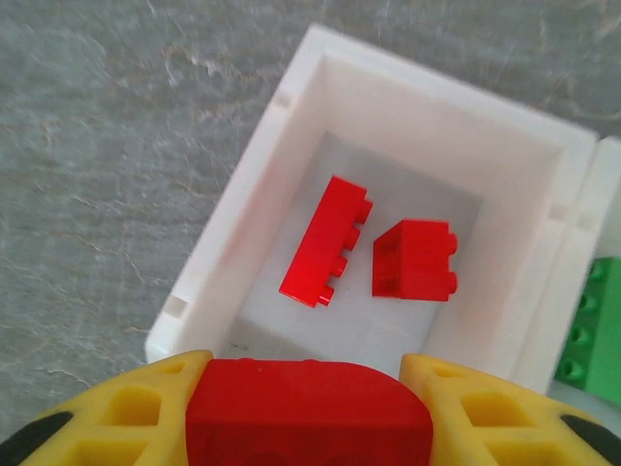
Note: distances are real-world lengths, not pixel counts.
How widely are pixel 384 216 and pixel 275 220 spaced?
0.204ft

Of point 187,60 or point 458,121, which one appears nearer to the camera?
point 458,121

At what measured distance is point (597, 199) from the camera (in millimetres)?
137

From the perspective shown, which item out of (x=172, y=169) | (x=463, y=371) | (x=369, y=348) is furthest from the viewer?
(x=172, y=169)

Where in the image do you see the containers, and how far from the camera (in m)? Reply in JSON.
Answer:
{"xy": [233, 208], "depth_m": 0.146}

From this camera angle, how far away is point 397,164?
8.59 inches

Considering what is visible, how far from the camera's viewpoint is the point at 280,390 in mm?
66

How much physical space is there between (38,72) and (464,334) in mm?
296

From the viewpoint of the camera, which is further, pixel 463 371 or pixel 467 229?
pixel 467 229

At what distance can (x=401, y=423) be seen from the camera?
0.061m

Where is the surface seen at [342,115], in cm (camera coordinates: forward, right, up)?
(19.7, 1.4, 6.0)

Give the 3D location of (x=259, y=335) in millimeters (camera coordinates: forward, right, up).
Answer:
(208, -30, -58)

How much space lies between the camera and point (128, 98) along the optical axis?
0.238 m

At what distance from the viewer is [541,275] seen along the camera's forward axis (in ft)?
0.435

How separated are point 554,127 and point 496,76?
0.350ft

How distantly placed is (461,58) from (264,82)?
0.124 m

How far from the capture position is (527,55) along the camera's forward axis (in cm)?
23.4

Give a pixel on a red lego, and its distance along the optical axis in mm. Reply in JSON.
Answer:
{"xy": [309, 415], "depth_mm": 60}

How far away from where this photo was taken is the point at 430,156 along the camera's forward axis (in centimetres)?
19.6
